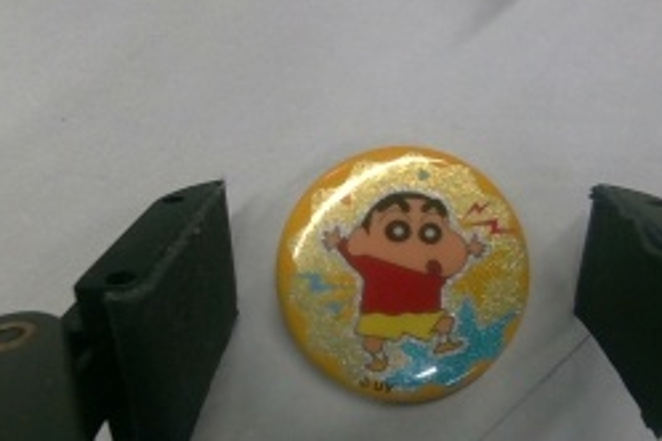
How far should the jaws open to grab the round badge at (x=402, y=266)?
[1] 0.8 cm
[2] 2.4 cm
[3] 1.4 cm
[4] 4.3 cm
[4]
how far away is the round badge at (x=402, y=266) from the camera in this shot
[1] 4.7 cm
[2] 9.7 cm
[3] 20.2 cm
[2]
